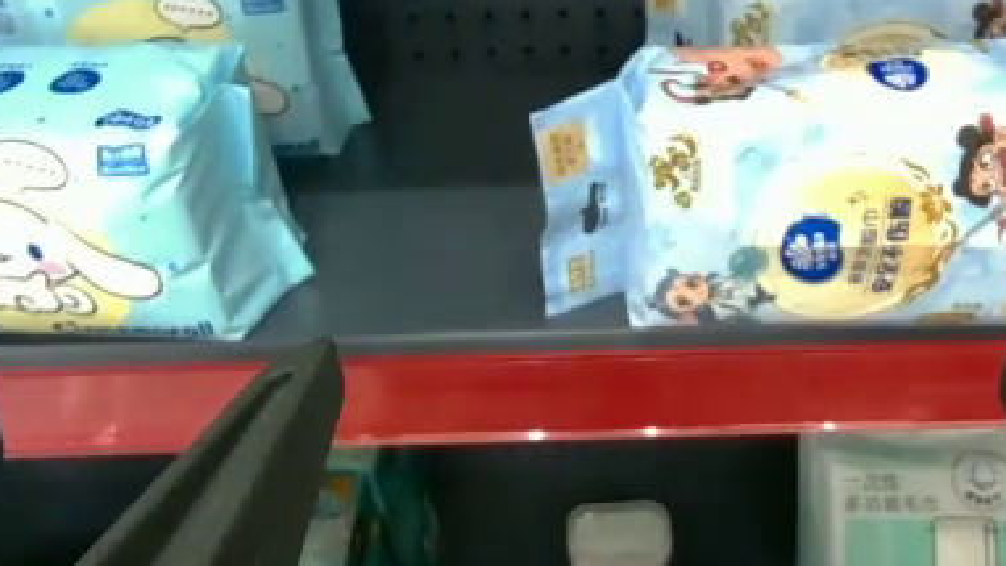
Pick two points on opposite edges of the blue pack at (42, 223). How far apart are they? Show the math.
Real size ~ 12.2 cm
Edges: (42, 46), (42, 333)
Size in the image = 333 - 46 = 287 px
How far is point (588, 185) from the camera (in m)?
0.353
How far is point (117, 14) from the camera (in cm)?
43.1
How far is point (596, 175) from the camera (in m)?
0.353
